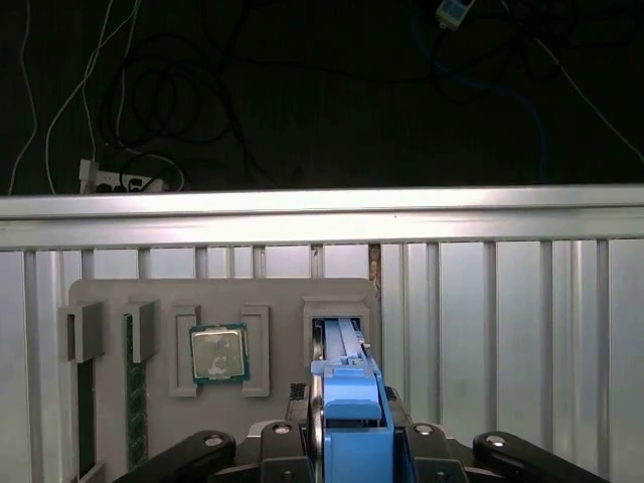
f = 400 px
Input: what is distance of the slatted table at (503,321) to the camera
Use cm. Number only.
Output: 27.8
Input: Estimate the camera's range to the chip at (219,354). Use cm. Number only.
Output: 25.6
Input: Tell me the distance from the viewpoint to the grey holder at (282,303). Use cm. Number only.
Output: 26.8
